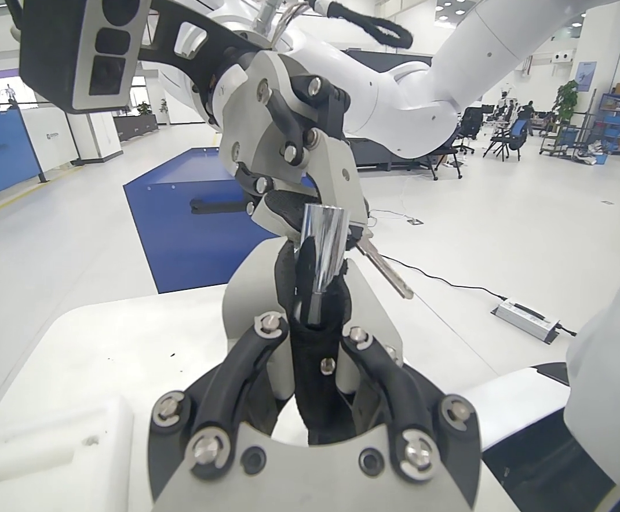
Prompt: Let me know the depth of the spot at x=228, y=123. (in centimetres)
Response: 17.4 centimetres

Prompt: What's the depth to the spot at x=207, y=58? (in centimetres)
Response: 17.5 centimetres

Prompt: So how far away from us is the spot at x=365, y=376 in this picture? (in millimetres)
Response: 78 millimetres

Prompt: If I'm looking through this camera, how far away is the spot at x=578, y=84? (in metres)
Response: 5.249 metres

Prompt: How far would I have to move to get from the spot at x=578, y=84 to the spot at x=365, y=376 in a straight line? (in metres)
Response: 8.363 metres

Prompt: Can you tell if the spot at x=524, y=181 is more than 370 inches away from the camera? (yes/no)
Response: no

